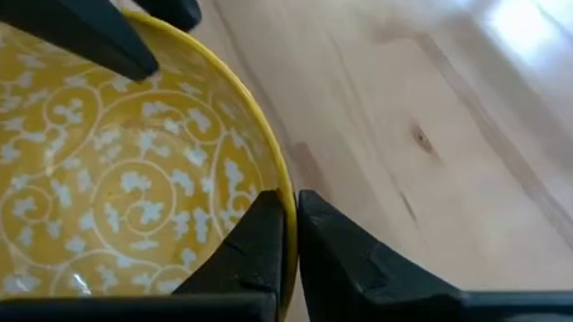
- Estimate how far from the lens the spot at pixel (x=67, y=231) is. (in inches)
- Relative to the camera, the spot at pixel (x=67, y=231) sits at a depth of 5.5 inches.
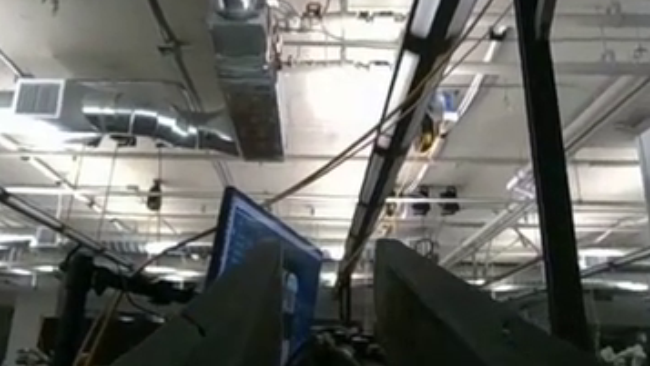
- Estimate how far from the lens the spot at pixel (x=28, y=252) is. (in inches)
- Relative to the camera, the spot at pixel (x=28, y=252) sits at a depth of 213.2 inches.
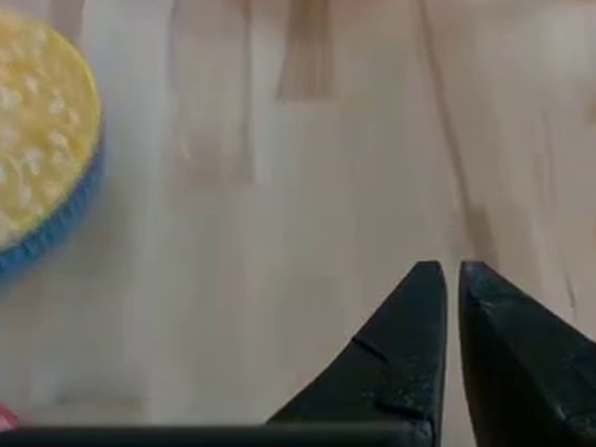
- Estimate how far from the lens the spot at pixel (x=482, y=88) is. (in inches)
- Relative to the camera, the spot at pixel (x=482, y=88) sits at a depth of 13.2 inches.
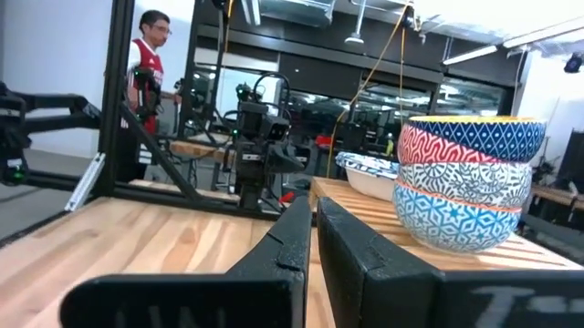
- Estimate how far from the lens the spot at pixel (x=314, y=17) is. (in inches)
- Relative to the camera, the spot at pixel (x=314, y=17) sits at a depth of 160.7 inches.
